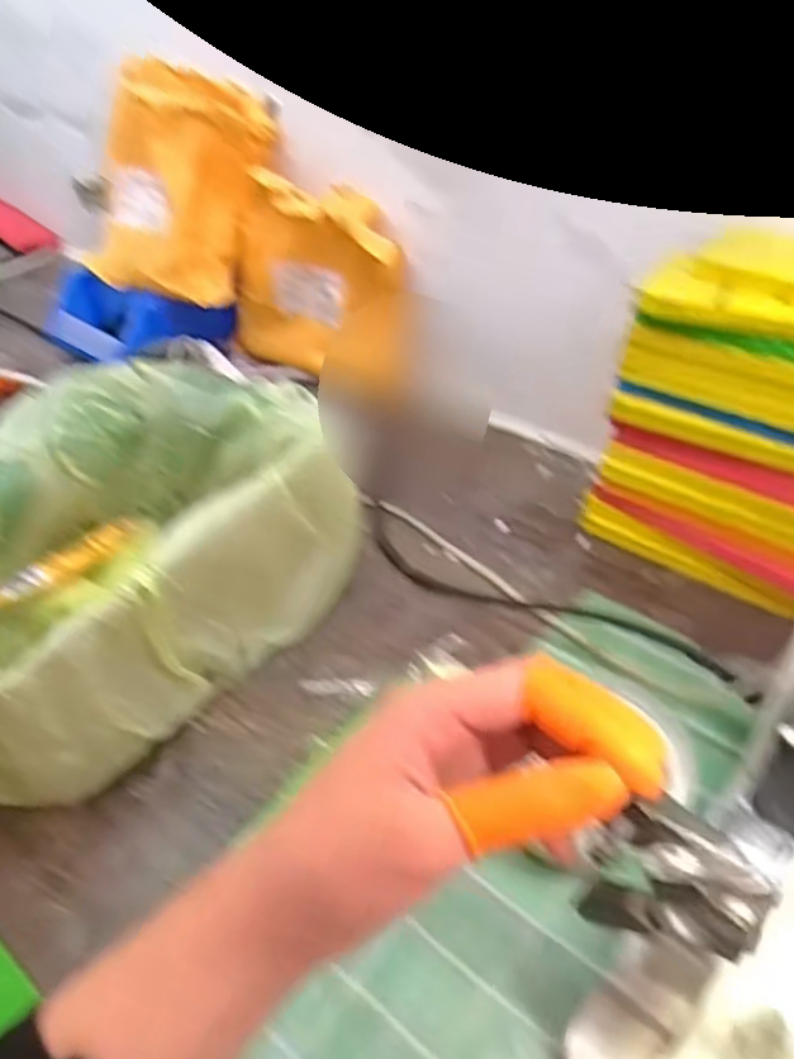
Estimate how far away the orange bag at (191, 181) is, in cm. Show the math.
Endpoints: (203, 72), (155, 292)
Real size ≈ 20.5 cm
Apparent size = √((203 - 155)² + (292 - 72)²) = 225 px
Focal length ≈ 840 px
Depth = focal length × real size / apparent size = 840 × 20.5 / 225 = 76.5 cm
